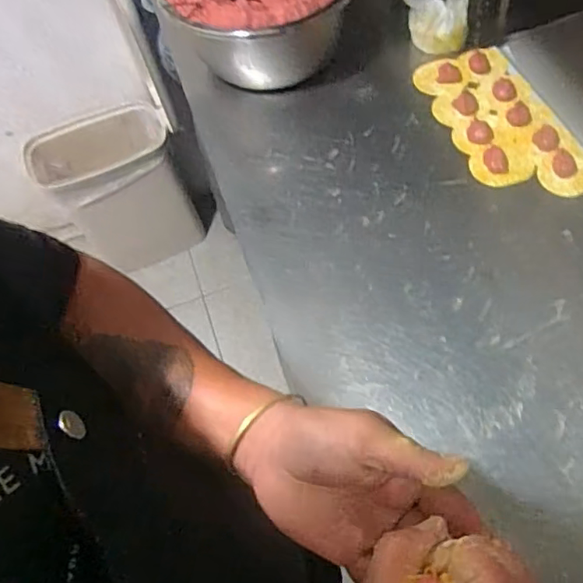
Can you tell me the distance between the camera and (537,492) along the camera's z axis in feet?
1.625

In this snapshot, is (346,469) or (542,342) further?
(542,342)

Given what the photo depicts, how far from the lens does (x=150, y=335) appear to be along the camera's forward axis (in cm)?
39.5

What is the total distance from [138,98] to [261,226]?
92.4 cm

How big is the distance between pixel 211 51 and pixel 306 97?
0.478ft

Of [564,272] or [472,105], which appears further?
[472,105]

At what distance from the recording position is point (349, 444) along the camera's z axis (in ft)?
0.982

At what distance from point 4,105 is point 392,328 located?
1265 millimetres

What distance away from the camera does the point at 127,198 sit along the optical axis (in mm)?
1732

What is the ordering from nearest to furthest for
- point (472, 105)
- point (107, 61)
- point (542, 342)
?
point (542, 342), point (472, 105), point (107, 61)

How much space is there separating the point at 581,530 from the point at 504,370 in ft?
0.585

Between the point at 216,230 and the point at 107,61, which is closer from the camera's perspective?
the point at 107,61

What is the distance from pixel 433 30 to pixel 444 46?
2.8 cm

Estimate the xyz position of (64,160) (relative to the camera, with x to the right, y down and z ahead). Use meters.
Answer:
(-0.575, -0.333, 1.561)

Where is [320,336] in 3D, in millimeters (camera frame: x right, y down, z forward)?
(38, 56, 648)

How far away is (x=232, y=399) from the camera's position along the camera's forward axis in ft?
1.188

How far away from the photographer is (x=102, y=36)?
139.0 cm

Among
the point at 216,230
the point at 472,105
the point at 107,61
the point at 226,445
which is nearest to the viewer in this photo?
the point at 226,445

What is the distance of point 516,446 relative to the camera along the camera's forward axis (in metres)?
0.523

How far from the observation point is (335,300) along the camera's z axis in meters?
0.654

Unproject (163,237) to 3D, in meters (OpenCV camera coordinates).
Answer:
(-0.379, -0.161, 1.784)

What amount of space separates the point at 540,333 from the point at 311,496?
0.386m

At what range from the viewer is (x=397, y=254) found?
0.672 meters
